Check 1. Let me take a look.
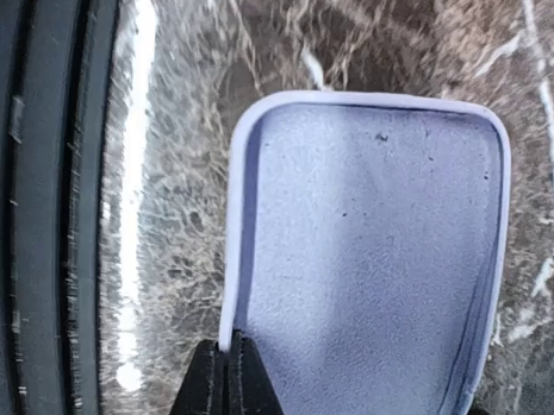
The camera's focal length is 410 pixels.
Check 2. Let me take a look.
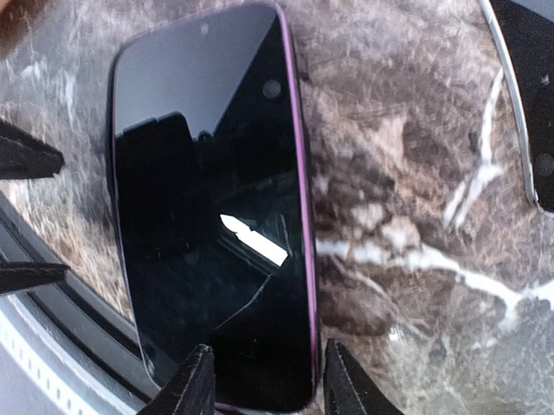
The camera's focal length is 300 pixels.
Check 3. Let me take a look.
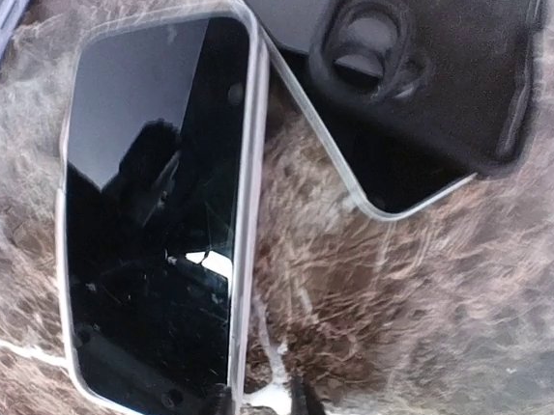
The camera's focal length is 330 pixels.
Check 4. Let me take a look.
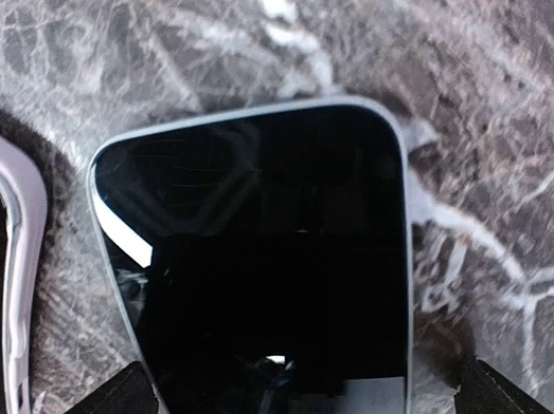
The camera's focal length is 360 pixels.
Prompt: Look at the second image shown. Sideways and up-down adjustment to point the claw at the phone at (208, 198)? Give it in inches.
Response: left 1, up 2

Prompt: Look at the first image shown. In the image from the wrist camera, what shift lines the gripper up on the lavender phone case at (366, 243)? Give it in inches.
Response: right 2, up 0

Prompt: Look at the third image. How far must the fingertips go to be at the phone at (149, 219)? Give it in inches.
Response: 3

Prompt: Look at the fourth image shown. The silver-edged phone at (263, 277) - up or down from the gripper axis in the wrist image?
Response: up

